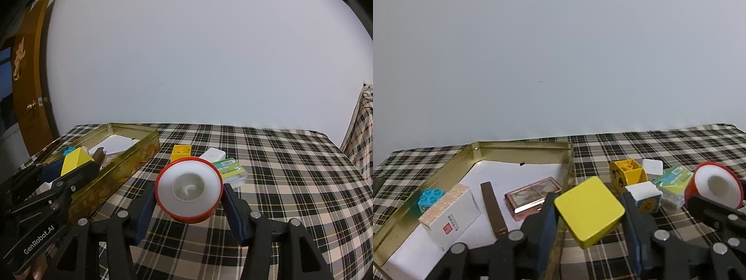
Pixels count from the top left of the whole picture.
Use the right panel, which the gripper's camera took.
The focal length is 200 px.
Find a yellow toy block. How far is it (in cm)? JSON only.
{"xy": [627, 174], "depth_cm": 26.1}
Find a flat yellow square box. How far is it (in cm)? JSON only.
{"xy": [590, 211], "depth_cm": 11.1}
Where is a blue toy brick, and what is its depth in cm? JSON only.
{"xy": [430, 197], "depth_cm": 17.9}
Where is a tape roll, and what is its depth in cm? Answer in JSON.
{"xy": [716, 189], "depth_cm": 15.8}
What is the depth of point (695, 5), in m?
0.392
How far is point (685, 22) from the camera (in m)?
0.413
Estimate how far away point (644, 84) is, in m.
0.475
